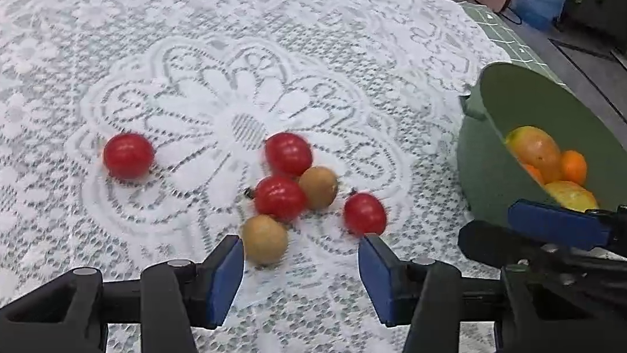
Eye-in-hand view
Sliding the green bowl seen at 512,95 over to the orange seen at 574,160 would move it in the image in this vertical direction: down.
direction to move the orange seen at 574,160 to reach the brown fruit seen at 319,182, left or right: left
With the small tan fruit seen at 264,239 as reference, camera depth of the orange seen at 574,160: farther.
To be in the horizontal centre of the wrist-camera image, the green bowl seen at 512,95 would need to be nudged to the left.
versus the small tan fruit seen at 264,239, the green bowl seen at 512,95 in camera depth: farther
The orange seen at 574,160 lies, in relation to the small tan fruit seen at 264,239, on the right side of it in the image.
